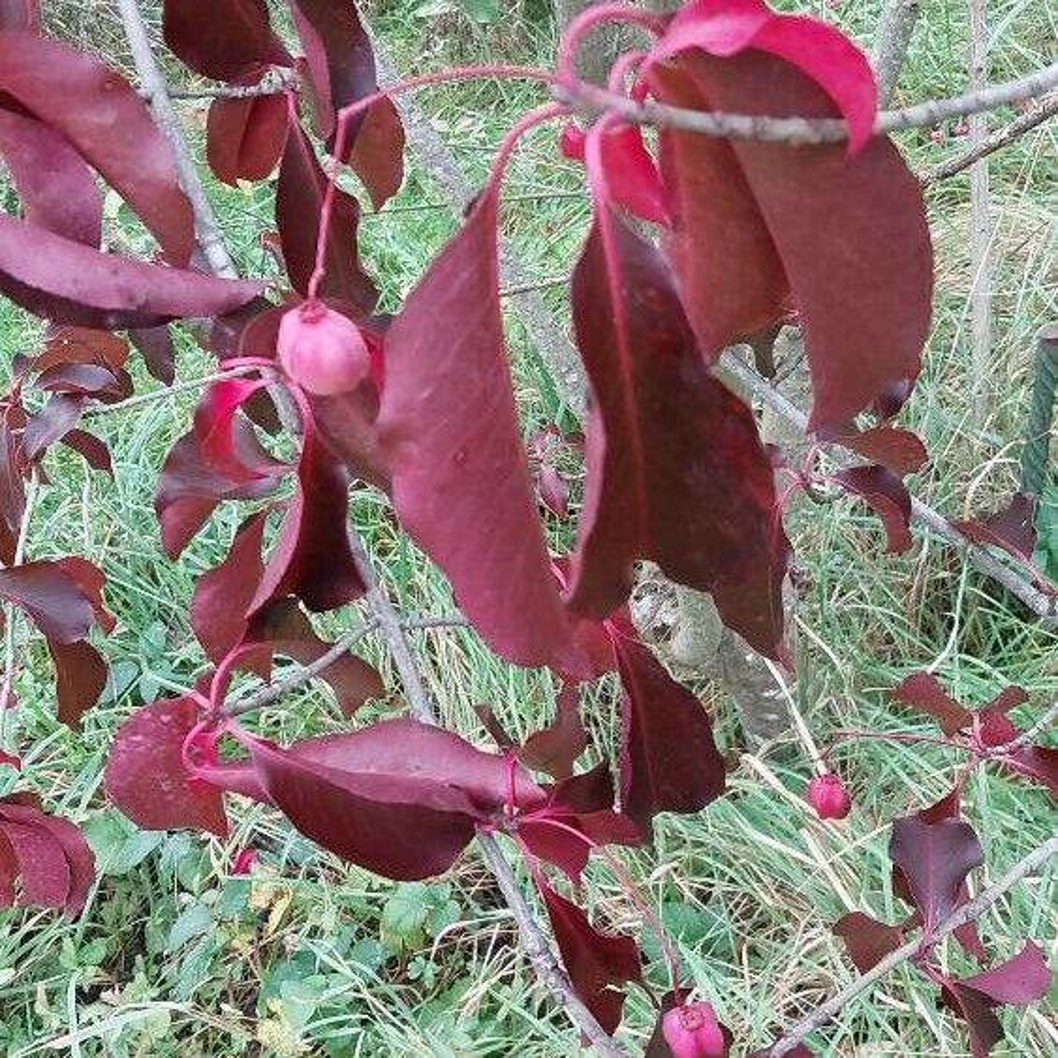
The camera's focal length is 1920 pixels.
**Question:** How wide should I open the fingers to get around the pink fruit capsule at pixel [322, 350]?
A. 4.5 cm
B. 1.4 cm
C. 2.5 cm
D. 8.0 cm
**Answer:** B

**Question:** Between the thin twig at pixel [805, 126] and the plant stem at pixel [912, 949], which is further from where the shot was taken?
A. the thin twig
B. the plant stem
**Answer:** B

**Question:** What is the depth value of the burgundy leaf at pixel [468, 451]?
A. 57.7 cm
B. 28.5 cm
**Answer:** B

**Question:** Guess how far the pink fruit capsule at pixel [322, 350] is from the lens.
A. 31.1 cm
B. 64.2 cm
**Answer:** A

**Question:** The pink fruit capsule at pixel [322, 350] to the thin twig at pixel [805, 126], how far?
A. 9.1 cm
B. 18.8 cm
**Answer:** A

